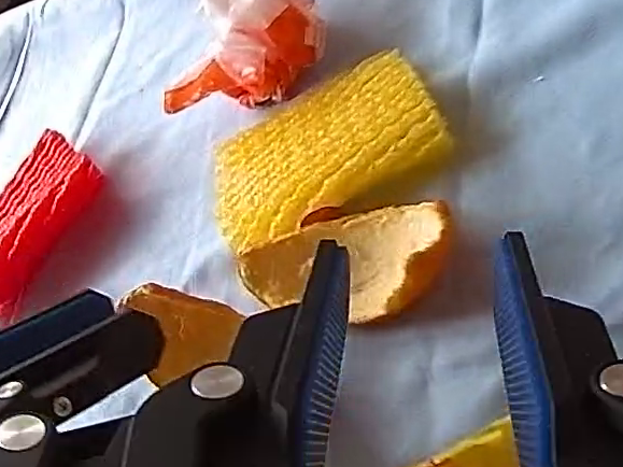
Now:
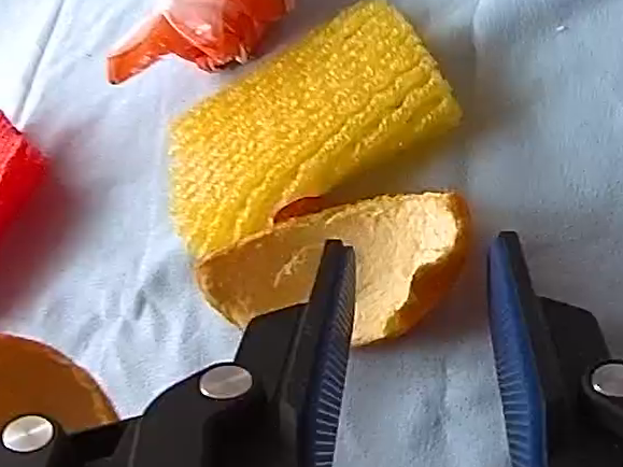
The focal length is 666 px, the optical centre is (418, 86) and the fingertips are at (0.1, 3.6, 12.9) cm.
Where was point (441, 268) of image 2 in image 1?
[429, 257]
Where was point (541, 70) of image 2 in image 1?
[522, 111]
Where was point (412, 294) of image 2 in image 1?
[407, 279]
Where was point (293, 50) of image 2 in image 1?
[321, 91]
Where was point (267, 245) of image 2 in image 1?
[295, 243]
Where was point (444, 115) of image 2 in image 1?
[440, 144]
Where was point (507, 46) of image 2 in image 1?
[495, 92]
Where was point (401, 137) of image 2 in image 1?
[405, 160]
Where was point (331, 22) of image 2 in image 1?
[353, 69]
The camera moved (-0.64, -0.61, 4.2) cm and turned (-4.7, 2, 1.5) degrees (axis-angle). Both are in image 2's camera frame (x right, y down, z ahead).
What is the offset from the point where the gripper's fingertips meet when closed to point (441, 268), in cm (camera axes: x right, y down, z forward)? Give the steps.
Match in image 1: (429, 257)
Lens distortion: small
With the camera's turn undone = (429, 257) rotated by (4.7, -2, -1.5) degrees = (409, 200)
Parallax in y = 200 − 268 = -68 px
Pixels from centre = 200 − 86 = 114 px
Depth = (focal length × move down − pixels from centre × move ahead) / parallax = (666 × (-0.61) − 114 × 4.2) / (-68) = (-406.26 − 478.8) / (-68) = -885.06 / (-68) = 13.0 cm
Right of the camera = (x − centre x) × depth / focal length = (441 − 418) × 13.0 / 666 = 0.4 cm
Down from the camera = (y − centre y) × depth / focal length = (268 − 86) × 13.0 / 666 = 3.6 cm
Offset = (right, down, depth) − fingertips = (0.4, 3.6, 13.0) − (0.1, 3.6, 12.9) = (0.3, 0.0, 0.1) cm
Would the fingertips close on that exact spot? yes
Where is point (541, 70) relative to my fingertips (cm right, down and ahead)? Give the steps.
Match in image 1: (522, 111)
Lens distortion: small
With the camera's turn undone = (522, 111) rotated by (4.7, -2, -1.5) degrees = (498, 54)
Parallax in x = 498 − 541 = -43 px
Pixels from centre = 498 − 418 = 80 px
Depth = (focal length × move right − pixels from centre × move ahead) / parallax = (666 × (-0.64) − 80 × 4.2) / (-43) = (-426.24 − 336) / (-43) = -762.24 / (-43) = 17.7 cm
Right of the camera = (x − centre x) × depth / focal length = (541 − 418) × 17.7 / 666 = 3.3 cm
Down from the camera = (y − centre y) × depth / focal length = (70 − 86) × 17.7 / 666 = -0.4 cm
Offset = (right, down, depth) − fingertips = (3.3, -0.4, 17.7) − (0.1, 3.6, 12.9) = (3.2, -4.0, 4.8) cm
Would the fingertips close on that exact spot? no
